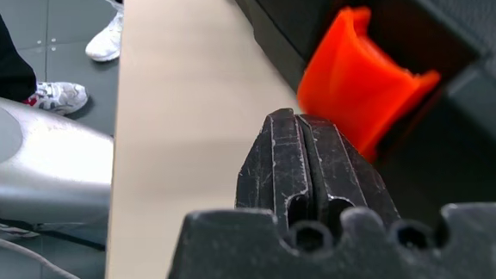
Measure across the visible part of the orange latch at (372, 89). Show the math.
Actual size: about 2.9 cm
Opposite edges: (319, 45), (403, 116)
Size in pixels = sqrt((403 - 319)^2 + (116 - 45)^2) = 110 px
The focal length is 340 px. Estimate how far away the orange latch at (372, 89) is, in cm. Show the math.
Distance = focal length * actual size / size in pixels = 340 * 2.9 / 110 = 9.0 cm
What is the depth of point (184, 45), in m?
0.17
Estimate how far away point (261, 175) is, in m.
0.07
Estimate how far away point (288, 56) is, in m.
0.12
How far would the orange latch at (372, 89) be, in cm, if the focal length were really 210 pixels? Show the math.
Distance = focal length * actual size / size in pixels = 210 * 2.9 / 110 = 5.5 cm
